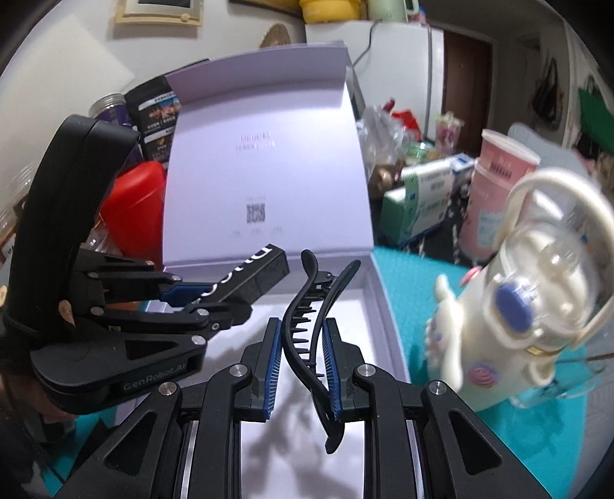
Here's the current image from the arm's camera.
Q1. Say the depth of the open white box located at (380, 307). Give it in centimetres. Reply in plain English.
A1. 19.5 centimetres or so.

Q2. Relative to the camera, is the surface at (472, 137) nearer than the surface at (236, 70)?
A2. Nope

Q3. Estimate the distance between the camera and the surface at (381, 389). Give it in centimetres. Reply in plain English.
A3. Roughly 6.4 centimetres from the viewpoint.

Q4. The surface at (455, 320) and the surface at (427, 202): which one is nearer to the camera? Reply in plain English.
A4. Closer: the surface at (455, 320)

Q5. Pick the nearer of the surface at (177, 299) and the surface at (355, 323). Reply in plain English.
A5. The surface at (177, 299) is closer to the camera.

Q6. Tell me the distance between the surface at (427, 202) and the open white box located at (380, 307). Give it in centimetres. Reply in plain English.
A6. Estimated: 17.8 centimetres.

